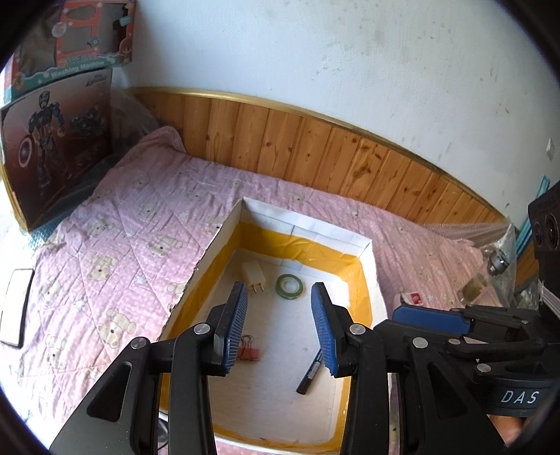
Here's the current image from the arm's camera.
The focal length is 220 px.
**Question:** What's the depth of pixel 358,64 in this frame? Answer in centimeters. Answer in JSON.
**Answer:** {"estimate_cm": 41.9}

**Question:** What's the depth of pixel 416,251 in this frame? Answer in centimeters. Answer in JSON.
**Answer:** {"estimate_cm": 55.5}

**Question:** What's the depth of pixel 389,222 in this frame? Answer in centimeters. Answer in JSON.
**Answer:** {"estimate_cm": 63.3}

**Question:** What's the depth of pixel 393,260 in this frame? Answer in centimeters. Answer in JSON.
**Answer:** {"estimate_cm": 49.3}

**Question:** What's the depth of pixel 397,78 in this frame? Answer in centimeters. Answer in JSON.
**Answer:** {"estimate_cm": 41.6}

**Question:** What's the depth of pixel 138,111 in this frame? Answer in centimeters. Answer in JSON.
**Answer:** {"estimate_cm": 52.0}

